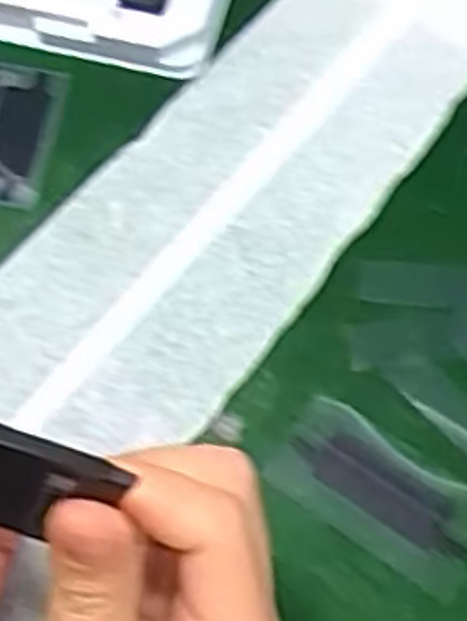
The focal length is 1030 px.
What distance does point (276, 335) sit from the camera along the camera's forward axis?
35.2 centimetres

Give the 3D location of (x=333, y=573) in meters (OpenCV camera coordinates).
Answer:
(0.029, 0.077, 0.315)

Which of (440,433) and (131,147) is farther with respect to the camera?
(131,147)

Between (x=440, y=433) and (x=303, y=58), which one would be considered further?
(x=303, y=58)

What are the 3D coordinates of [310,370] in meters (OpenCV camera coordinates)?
(0.025, 0.019, 0.345)

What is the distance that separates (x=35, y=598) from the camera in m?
0.306

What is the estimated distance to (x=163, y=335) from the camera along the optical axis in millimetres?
349

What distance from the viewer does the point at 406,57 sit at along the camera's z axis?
410 millimetres

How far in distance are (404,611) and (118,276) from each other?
14.1 cm

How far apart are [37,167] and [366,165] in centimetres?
12.4

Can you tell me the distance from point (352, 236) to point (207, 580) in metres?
0.172

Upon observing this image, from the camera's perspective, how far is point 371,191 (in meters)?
0.382

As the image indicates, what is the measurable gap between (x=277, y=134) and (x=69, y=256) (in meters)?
0.094

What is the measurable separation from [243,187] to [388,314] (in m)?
0.071

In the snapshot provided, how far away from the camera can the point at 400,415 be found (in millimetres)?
339

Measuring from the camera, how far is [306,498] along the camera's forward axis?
325mm

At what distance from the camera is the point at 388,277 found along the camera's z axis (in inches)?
14.46

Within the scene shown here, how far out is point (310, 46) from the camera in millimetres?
417

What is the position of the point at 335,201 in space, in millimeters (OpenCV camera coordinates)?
(37, -40, 378)

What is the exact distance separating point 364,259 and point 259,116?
0.238 ft
